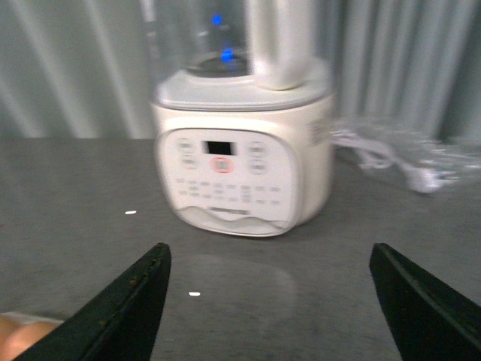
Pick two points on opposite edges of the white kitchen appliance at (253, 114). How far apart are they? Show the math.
True span ~ 17.6 cm
Edge pixels: (157, 123), (332, 108)
Span in the image = sqrt((332 - 157)**2 + (123 - 108)**2) = 176 px
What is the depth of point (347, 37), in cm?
46.2
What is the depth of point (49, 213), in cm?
47.3
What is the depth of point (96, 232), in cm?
42.2
